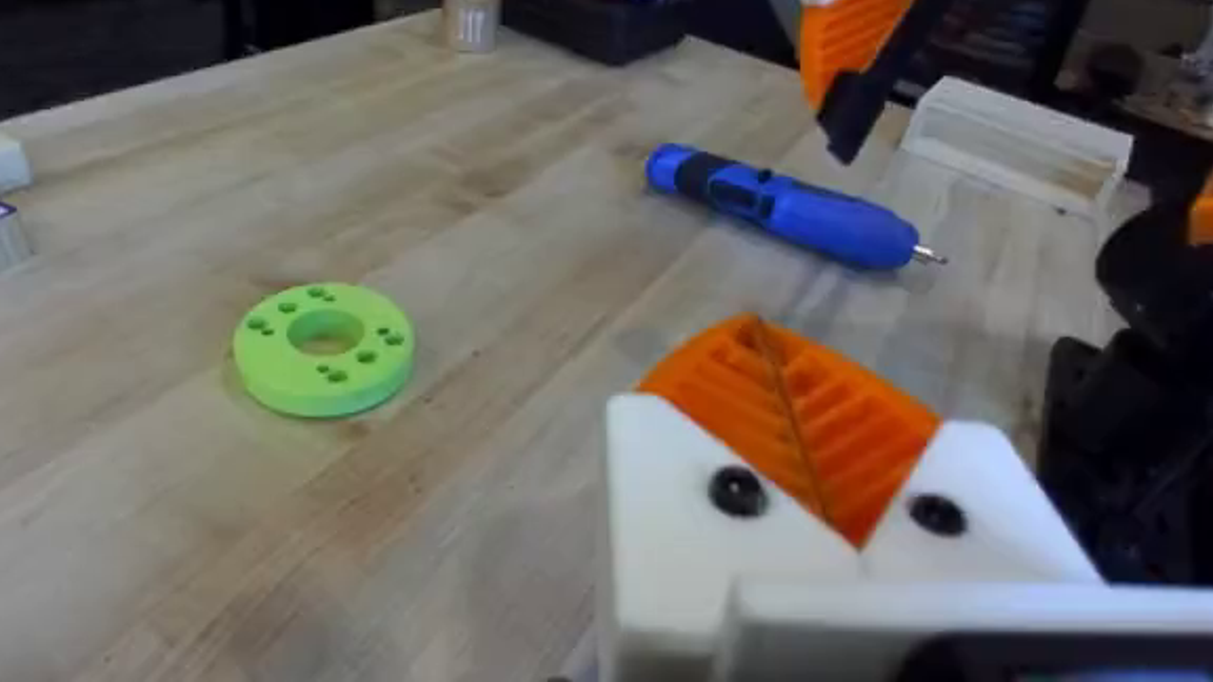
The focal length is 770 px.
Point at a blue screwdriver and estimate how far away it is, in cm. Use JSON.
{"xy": [784, 205], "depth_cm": 55.7}
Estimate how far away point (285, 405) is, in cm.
35.5
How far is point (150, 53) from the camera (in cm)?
257.6
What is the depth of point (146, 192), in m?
0.50
